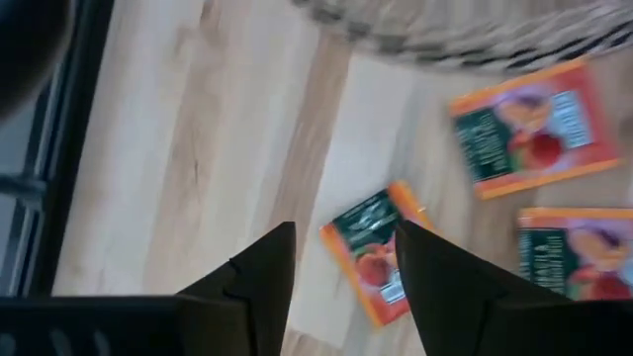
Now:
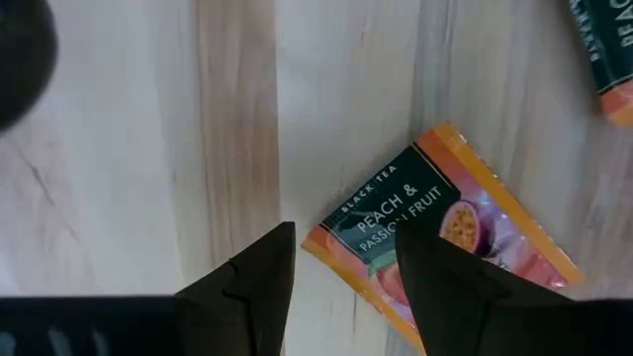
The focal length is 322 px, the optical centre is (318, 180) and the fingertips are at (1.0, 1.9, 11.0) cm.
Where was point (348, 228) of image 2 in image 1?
[345, 228]
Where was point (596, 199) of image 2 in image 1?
[477, 239]
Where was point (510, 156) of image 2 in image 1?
[435, 209]
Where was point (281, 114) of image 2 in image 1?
[326, 164]
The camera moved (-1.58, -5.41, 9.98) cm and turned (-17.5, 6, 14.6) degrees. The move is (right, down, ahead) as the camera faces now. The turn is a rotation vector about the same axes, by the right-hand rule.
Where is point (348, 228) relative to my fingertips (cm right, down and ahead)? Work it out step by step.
In image 1: (345, 228)
Lens distortion: small
Without the rotation = (345, 228) rotated by (17.5, -6, -14.6) degrees = (310, 126)
Shift in y = 126 - 228 = -102 px
Pixels from centre = 126 - 180 = -54 px
Depth = (focal length * move down - pixels from centre * move ahead) / shift = (322 * (-5.41) - (-54) * 9.98) / (-102) = (-1742.02 - (-538.92)) / (-102) = -1203.1 / (-102) = 11.8 cm
Right of the camera = (x - centre x) * depth / focal length = (348 - 318) * 11.8 / 322 = 1.1 cm
Down from the camera = (y - centre y) * depth / focal length = (228 - 180) * 11.8 / 322 = 1.8 cm
From the fingertips = (right, down, depth) - fingertips = (1.1, 1.8, 11.8) - (1.0, 1.9, 11.0) = (0.1, -0.1, 0.8) cm
Is that point where the fingertips would close? maybe
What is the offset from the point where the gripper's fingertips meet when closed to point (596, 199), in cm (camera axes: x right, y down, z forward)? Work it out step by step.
In image 1: (477, 239)
Lens distortion: small
Without the rotation = (477, 239) rotated by (17.5, -6, -14.6) degrees = (435, 104)
Shift in x = 435 - 596 = -161 px
Pixels from centre = 435 - 318 = 117 px
Depth = (focal length * move right - pixels from centre * move ahead) / shift = (322 * (-1.58) - 117 * 9.98) / (-161) = (-508.76 - 1167.66) / (-161) = -1676.42 / (-161) = 10.4 cm
Right of the camera ≈ 9.2 cm
Down from the camera ≈ 0.6 cm
From the fingertips = (right, down, depth) - fingertips = (9.2, 0.6, 10.4) - (1.0, 1.9, 11.0) = (8.2, -1.3, -0.6) cm
Is that point where the fingertips would close? no
